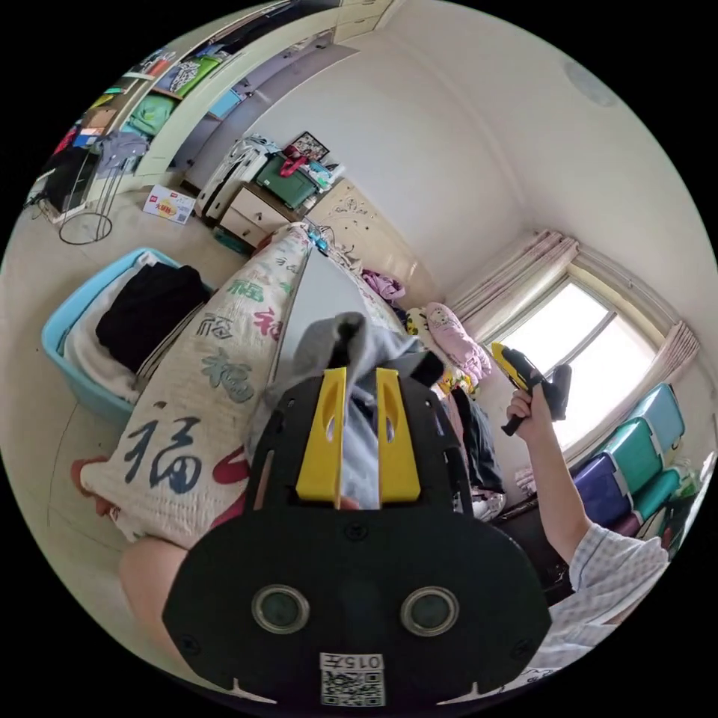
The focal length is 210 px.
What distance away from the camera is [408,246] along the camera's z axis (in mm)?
2136

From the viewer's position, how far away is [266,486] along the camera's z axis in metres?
0.061

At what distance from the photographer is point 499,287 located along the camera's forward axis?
78.88 inches

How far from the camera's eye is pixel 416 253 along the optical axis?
2.226 metres

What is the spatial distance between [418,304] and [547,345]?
1571 mm

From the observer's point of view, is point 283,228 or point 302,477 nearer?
point 302,477

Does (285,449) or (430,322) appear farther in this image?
(430,322)

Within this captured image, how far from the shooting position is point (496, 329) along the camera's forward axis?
6.763ft

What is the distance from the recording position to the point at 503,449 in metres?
1.503

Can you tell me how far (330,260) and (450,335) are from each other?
3.678 feet

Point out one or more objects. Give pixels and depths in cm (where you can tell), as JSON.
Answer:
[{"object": "gray long sleeve", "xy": [351, 341]}, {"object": "bed", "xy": [187, 419], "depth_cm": 18.0}]

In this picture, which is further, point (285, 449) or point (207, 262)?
point (207, 262)

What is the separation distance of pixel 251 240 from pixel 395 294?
1.451 m

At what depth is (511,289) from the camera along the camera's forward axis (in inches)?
74.46

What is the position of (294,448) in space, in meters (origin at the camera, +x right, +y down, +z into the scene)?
(-0.026, 0.032, 0.074)

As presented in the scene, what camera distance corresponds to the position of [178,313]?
1.380 feet

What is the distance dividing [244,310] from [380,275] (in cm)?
197.4

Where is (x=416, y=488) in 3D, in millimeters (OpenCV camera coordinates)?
(18, 41, 61)
